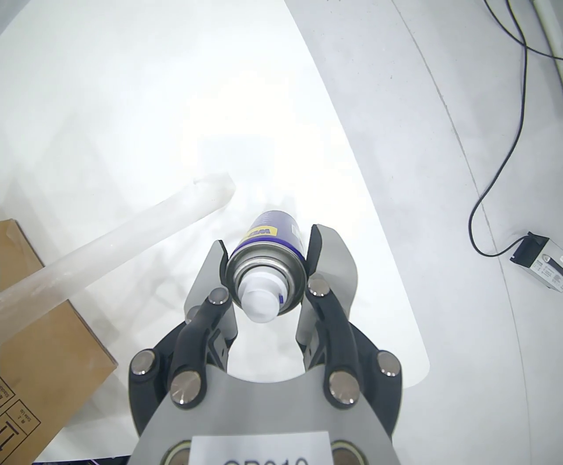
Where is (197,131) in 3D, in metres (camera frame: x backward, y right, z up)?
(-0.201, -0.072, 0.096)

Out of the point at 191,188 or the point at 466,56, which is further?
the point at 466,56

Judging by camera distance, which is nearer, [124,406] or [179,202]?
[179,202]

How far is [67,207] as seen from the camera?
23.1 cm

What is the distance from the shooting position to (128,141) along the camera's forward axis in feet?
0.684

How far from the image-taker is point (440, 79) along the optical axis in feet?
2.158

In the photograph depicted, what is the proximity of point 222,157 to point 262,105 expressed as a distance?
61mm

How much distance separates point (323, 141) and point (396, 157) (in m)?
0.678

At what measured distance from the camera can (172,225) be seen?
0.745 feet

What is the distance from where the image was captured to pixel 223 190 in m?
0.214

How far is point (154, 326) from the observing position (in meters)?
0.264

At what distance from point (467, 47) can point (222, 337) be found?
1.105m

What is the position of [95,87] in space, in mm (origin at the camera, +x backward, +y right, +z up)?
(-197, -175, 143)

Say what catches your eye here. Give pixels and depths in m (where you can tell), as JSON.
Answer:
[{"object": "blue spray can", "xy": [270, 245], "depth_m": 0.099}, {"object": "pale translucent long bar", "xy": [131, 247], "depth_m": 0.238}, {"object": "small adapter", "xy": [541, 260]}]

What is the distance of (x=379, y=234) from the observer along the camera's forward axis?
0.694ft

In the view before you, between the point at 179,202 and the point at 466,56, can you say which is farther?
the point at 466,56

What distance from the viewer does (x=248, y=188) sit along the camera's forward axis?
0.694 ft

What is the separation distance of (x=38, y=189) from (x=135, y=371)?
0.955 feet
